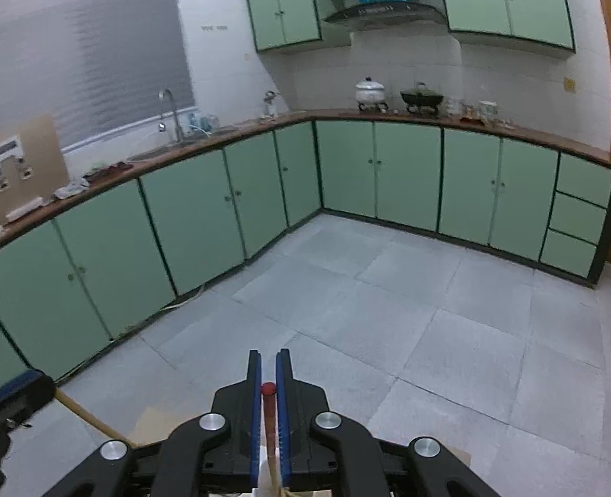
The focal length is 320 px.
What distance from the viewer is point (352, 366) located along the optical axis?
1217mm

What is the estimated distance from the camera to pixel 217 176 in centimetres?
162.5

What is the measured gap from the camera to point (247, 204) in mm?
1858

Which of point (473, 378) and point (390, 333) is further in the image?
point (390, 333)

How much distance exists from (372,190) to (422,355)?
129.5cm

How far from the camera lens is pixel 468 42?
1645 mm

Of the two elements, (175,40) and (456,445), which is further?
(175,40)

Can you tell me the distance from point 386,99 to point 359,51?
47.2 centimetres

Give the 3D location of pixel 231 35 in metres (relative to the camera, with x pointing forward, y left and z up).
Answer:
(2.060, 0.518, 1.690)

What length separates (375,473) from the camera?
0.189 ft

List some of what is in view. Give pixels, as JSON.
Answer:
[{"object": "red-tipped chopstick", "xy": [268, 406]}]

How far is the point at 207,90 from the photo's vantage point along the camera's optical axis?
204.8 cm

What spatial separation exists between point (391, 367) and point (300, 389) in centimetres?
122.7

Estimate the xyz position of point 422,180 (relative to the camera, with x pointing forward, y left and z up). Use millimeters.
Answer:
(1932, -758, 440)

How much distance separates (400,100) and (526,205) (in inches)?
48.86

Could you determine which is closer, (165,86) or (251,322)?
(251,322)

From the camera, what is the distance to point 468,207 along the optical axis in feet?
5.912

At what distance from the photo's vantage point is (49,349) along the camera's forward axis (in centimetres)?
104.0
